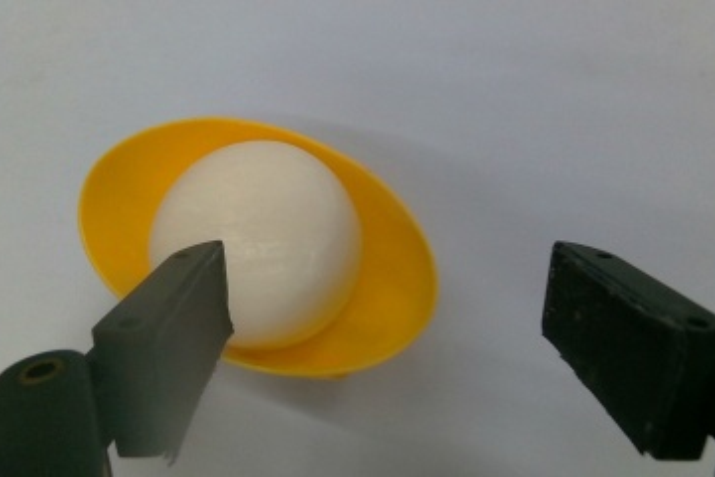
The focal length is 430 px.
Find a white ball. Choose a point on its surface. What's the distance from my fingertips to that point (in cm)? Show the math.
Where the fingertips would meet: at (380, 263), depth ~ 11.2 cm
White ball: at (259, 197), depth ~ 13.0 cm
Forward = object depth - fingertip depth = 13.0 - 11.2 = 1.8 cm
Right of the fingertips ~ -3.5 cm
Down from the fingertips ~ -1.9 cm
Straight-line distance = sqrt(forward**2 + right**2 + down**2) = sqrt(1.8**2 + (-3.5)**2 + (-1.9)**2) = 4.4 cm
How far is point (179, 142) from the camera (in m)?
0.164
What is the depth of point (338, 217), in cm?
13.2
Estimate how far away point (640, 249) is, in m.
0.173
